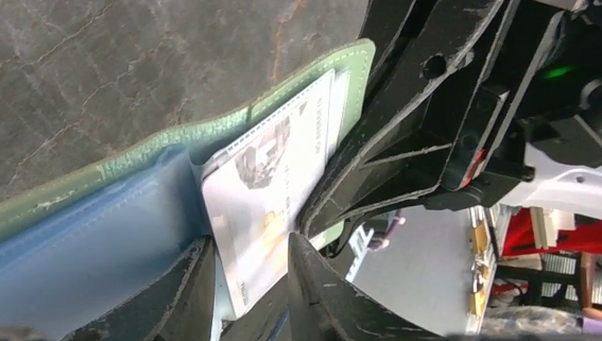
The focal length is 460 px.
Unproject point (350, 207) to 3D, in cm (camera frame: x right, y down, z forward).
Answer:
(2.1, 1.6, 19.8)

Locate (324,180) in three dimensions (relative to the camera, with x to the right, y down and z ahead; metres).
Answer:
(0.008, 0.004, 0.177)

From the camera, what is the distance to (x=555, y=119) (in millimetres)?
272

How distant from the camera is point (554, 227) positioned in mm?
1335

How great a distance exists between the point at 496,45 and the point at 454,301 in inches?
25.15

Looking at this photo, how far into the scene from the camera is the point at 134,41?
25.8 centimetres

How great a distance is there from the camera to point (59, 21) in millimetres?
222

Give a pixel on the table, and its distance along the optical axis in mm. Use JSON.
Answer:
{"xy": [11, 36], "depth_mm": 202}

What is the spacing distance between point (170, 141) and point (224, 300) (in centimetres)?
7.4

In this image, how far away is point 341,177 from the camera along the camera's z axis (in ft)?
0.58

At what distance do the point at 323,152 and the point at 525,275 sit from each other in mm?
3463

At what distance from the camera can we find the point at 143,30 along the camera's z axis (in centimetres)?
26.4

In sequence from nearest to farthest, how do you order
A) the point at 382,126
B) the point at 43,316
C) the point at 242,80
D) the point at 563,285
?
the point at 43,316 → the point at 382,126 → the point at 242,80 → the point at 563,285

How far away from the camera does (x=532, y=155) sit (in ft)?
1.20

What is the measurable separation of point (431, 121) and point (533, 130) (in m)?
0.12

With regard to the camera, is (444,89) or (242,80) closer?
(444,89)

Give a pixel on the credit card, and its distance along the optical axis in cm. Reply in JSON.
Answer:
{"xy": [271, 194], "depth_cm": 15.3}

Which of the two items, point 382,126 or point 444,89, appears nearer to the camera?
point 382,126

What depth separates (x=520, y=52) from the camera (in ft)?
0.64
